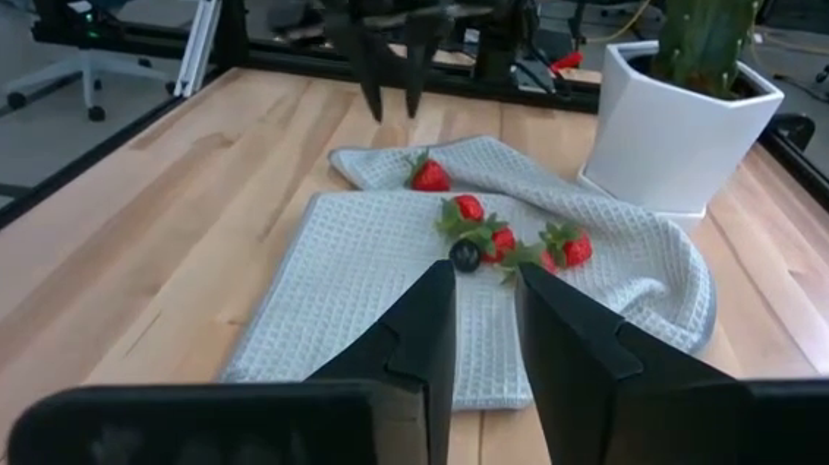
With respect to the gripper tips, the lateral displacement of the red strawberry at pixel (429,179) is 3.0 centimetres left.
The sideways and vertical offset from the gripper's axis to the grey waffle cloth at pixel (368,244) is 7.6 centimetres left and 10.8 centimetres down.
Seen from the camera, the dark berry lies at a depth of 35.9 centimetres.
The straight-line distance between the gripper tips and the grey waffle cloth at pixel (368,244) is 27.6 centimetres.
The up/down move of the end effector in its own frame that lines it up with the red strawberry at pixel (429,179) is 7.8 centimetres down.
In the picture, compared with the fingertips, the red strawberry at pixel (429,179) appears higher.
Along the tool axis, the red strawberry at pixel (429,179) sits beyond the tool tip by 31.6 centimetres.
